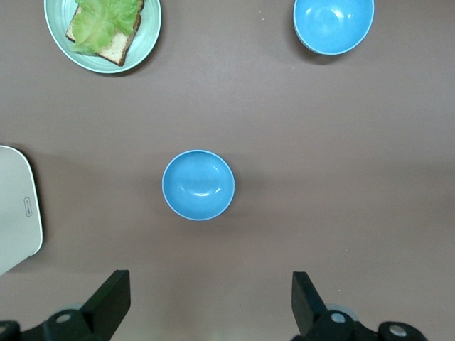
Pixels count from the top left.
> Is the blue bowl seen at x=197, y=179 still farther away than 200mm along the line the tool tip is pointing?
Yes.
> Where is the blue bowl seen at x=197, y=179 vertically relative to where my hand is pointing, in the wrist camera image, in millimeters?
Up 17mm.
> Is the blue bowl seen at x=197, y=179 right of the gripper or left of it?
Left.
